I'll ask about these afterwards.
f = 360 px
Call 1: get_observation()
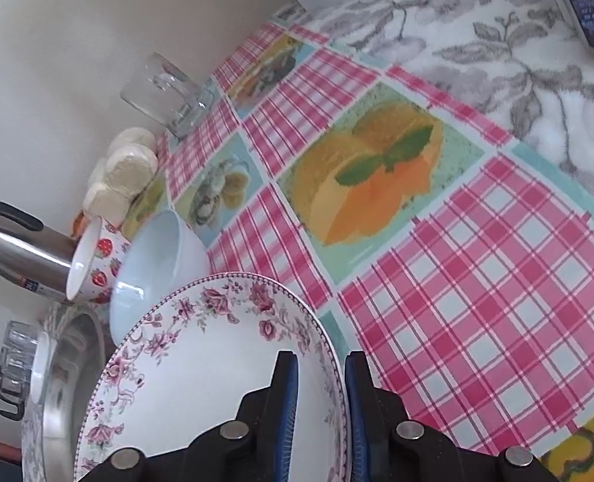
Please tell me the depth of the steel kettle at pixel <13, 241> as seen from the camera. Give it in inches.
19.2 inches
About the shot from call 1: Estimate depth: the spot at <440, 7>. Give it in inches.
9.8 inches
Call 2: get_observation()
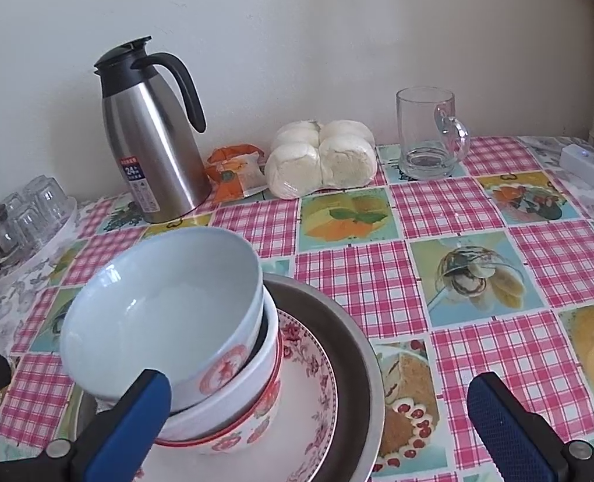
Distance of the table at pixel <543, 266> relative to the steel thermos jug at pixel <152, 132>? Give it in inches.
20.2 inches
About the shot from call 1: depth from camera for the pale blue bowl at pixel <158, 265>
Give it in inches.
11.6 inches
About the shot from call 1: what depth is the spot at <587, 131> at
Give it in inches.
5.2 inches
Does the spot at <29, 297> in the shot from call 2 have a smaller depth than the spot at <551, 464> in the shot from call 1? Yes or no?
no
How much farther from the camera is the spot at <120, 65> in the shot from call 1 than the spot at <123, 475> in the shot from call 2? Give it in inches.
17.6 inches
